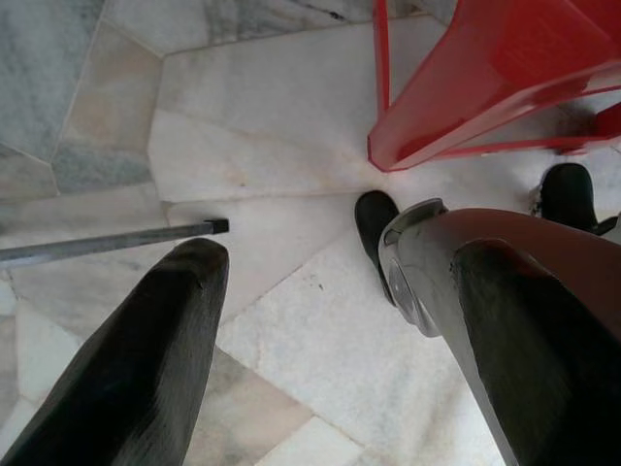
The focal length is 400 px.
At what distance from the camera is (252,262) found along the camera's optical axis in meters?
0.633

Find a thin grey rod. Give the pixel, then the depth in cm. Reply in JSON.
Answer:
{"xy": [108, 244], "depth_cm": 48.2}

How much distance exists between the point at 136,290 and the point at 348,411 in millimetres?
666

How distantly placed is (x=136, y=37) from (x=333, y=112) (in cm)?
32.2

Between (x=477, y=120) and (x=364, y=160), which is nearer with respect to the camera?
(x=477, y=120)

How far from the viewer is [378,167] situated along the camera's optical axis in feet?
1.954

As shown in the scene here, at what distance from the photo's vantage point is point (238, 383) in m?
0.666

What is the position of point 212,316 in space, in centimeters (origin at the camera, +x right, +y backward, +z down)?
(-2.4, -8.6, 1.8)

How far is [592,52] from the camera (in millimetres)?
157

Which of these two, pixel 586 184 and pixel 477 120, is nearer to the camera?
pixel 477 120

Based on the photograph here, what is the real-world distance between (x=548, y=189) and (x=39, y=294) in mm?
842

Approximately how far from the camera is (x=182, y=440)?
72 millimetres

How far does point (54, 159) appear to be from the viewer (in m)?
0.623

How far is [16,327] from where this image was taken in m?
0.667

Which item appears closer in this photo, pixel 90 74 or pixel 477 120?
pixel 477 120

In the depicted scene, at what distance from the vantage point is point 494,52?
19.6cm

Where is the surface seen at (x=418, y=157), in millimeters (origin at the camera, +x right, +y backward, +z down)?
(115, -455, -88)

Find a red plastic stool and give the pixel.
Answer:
(485,79)

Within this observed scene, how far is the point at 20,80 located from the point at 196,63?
283 millimetres
